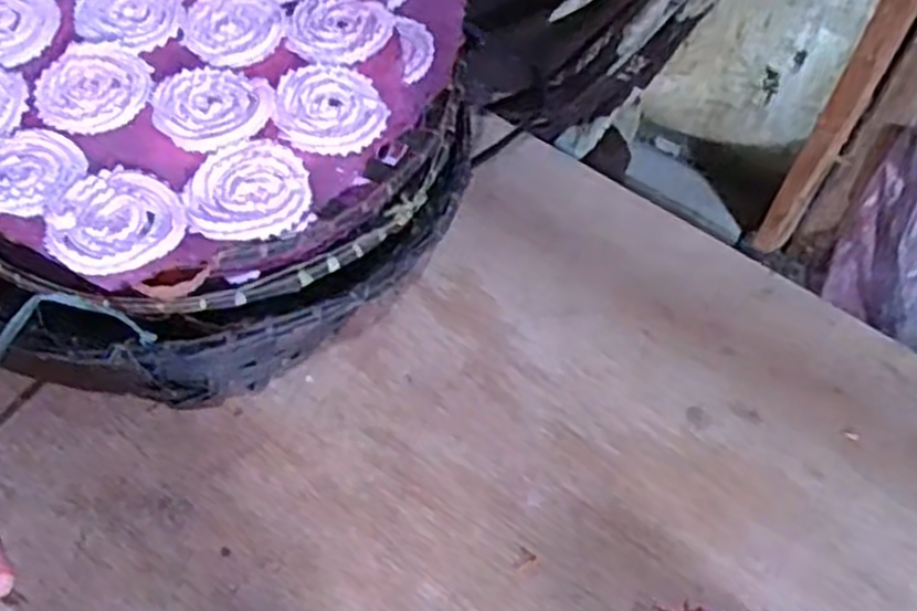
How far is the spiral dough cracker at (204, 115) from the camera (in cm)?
56.8
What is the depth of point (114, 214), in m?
0.509
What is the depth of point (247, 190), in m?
0.525
